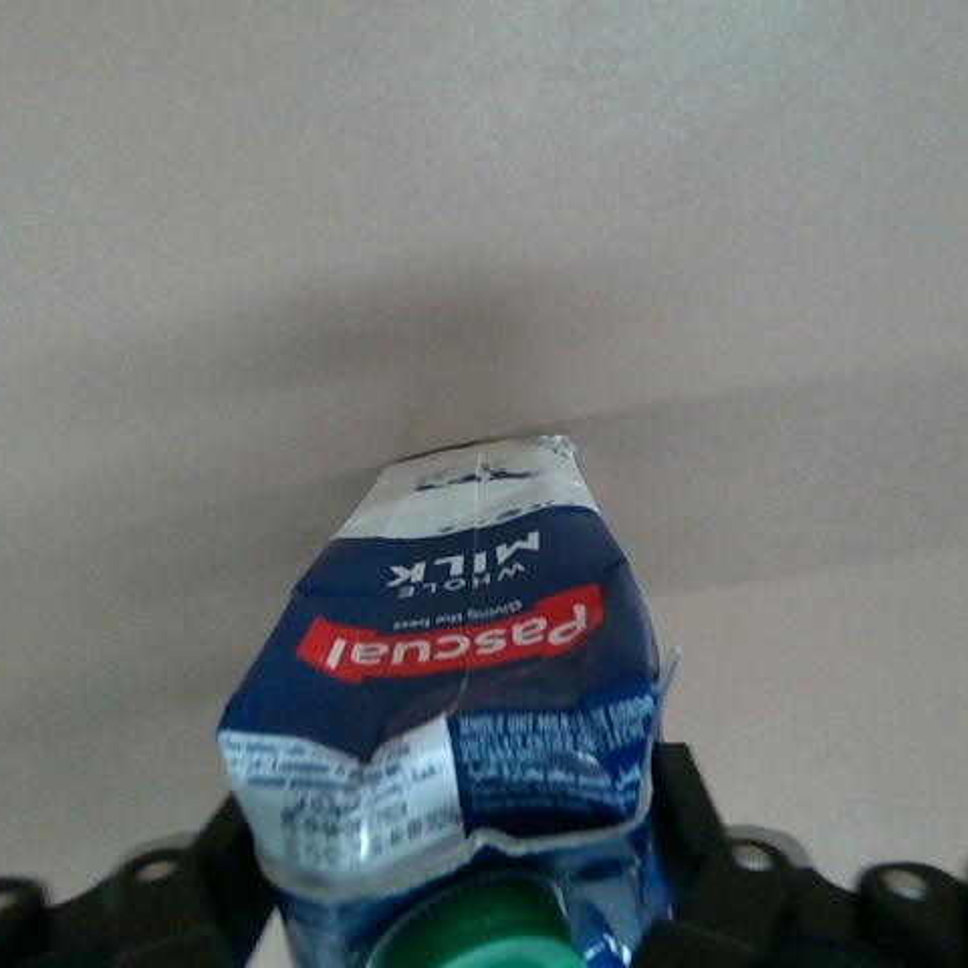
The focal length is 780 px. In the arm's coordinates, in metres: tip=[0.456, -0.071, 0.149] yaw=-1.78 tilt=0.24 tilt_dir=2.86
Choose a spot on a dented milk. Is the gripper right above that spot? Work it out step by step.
Dented milk: at (452, 668)
Where the gripper would land: (501, 505)
Offset right in the image ~ -0.003 m
Offset up in the image ~ 0.031 m, after correcting for the viewing angle (in raw pixels, the point is below the landing spot)
Image right, in the arm's axes = (cos(yaw), sin(yaw)) = (cos(-1.78), sin(-1.78)) = (-0.208, -0.978)
Image up, in the arm's axes = (-sin(yaw), cos(yaw)) = (0.978, -0.208)
Move = offset right * image right + offset up * image up = -0.003 * (-0.208, -0.978) + 0.031 * (0.978, -0.208) = (0.031, -0.004) m
Goal = tip + move = (0.456, -0.071) + (0.031, -0.004) = (0.487, -0.075) m
Distance to move = sqrt(0.031**2 + (-0.004)**2) = 0.031 m
Lined up (within 0.02 m)? 0.031 >= 0.02, so no
